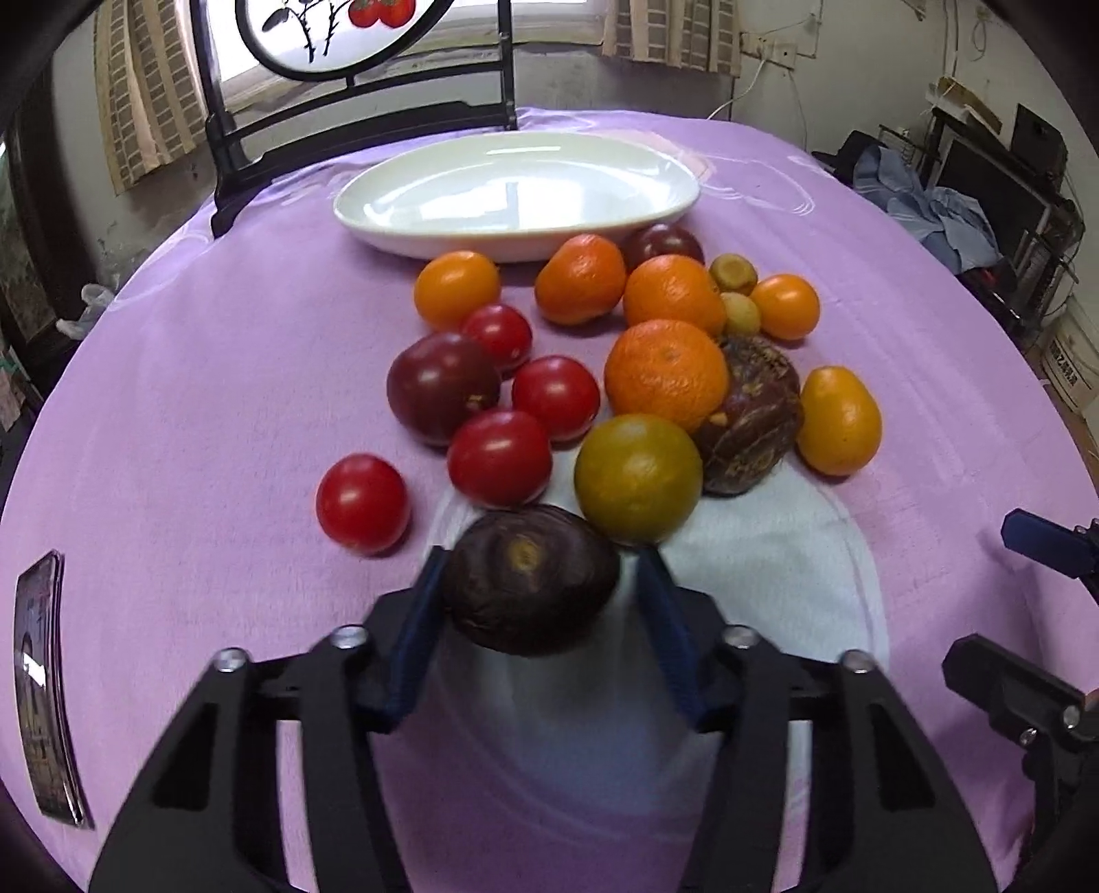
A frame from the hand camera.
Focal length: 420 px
Which way must the purple cloth at <180, 448> move to reach the dark brown wrinkled fruit at <528, 578>, left or right?
Answer:
right
Is the dark brown wrinkled fruit at <528, 578> narrower than a width of 9 centimetres? (yes/no)
Answer:
yes
Seen from the camera, does the purple cloth at <180, 448> have to move closer or farther to get over to the dark brown wrinkled fruit at <528, 578>?
Answer:
closer
